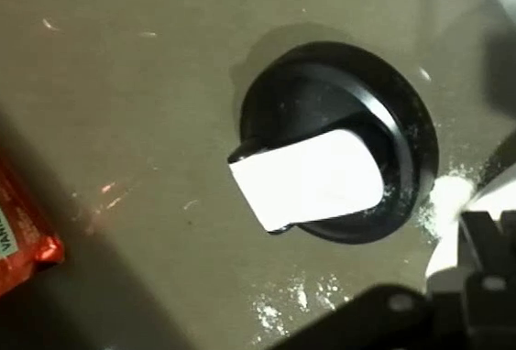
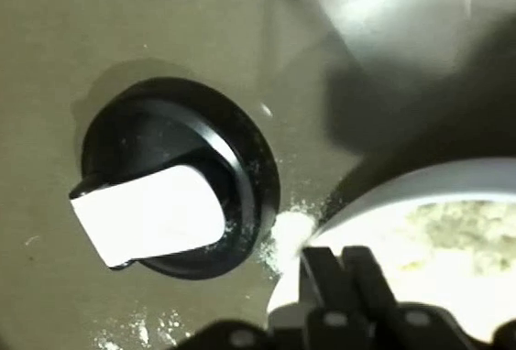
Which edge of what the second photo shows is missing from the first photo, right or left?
Right
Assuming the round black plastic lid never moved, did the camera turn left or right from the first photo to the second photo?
Right
